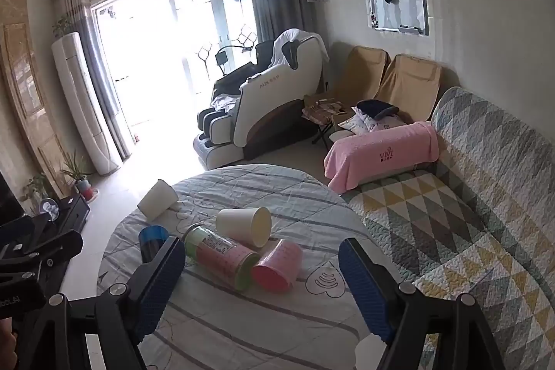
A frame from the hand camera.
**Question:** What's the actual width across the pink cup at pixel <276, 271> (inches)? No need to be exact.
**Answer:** 2 in

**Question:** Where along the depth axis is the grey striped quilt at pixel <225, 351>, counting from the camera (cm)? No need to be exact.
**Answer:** 27 cm

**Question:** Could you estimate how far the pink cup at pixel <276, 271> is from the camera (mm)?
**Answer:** 311 mm

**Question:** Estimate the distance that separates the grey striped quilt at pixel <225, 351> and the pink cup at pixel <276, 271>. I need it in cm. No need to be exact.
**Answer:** 14 cm

